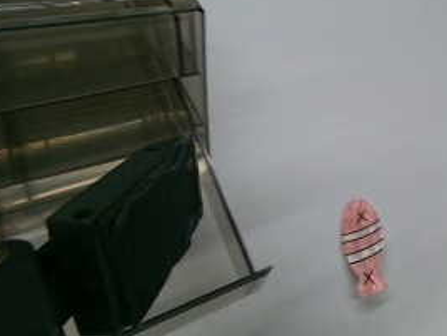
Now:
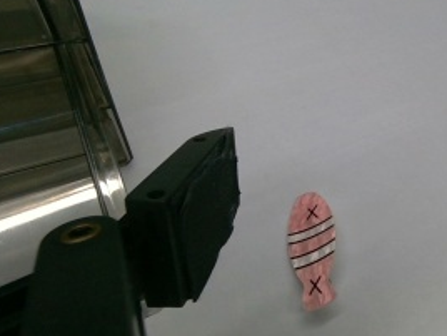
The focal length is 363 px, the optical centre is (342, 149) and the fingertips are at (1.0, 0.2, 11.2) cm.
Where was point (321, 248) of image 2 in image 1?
[372, 246]
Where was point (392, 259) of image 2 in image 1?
[431, 258]
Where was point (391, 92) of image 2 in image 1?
[422, 111]
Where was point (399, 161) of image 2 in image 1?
[432, 173]
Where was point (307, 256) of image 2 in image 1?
[360, 253]
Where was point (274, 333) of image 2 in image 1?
[336, 315]
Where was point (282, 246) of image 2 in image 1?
[337, 244]
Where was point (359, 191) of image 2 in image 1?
[399, 199]
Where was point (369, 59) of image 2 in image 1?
[401, 80]
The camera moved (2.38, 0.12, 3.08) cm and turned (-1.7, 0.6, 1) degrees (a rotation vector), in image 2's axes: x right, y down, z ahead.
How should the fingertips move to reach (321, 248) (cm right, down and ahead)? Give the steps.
Same point in image 1: (372, 246)
Lens distortion: small
Without the rotation = (372, 246) rotated by (1.7, -0.6, -1) degrees = (370, 234)
Shift in x = 370 - 321 = 49 px
Pixels from centre = 370 - 342 = 28 px
Depth = (focal length × move right - pixels from centre × move ahead) / shift = (363 × 2.38 - 28 × 3.08) / 49 = (863.94 - 86.24) / 49 = 777.7 / 49 = 15.9 cm
Right of the camera = (x - centre x) × depth / focal length = (321 - 342) × 15.9 / 363 = -0.9 cm
Down from the camera = (y - centre y) × depth / focal length = (248 - 149) × 15.9 / 363 = 4.3 cm
Offset = (right, down, depth) - fingertips = (-0.9, 4.3, 15.9) - (1.0, 0.2, 11.2) = (-1.9, 4.1, 4.7) cm
Between the fingers? no
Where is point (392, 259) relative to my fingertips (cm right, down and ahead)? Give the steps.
Same point in image 1: (431, 258)
Lens distortion: small
Without the rotation = (431, 258) rotated by (1.7, -0.6, -1) degrees = (428, 245)
Shift in x = 428 - 392 = 36 px
Pixels from centre = 428 - 342 = 86 px
Depth = (focal length × move right - pixels from centre × move ahead) / shift = (363 × 2.38 - 86 × 3.08) / 36 = (863.94 - 264.88) / 36 = 599.06 / 36 = 16.6 cm
Right of the camera = (x - centre x) × depth / focal length = (392 - 342) × 16.6 / 363 = 2.3 cm
Down from the camera = (y - centre y) × depth / focal length = (259 - 149) × 16.6 / 363 = 5.0 cm
Offset = (right, down, depth) - fingertips = (2.3, 5.0, 16.6) - (1.0, 0.2, 11.2) = (1.3, 4.8, 5.4) cm
Between the fingers? no
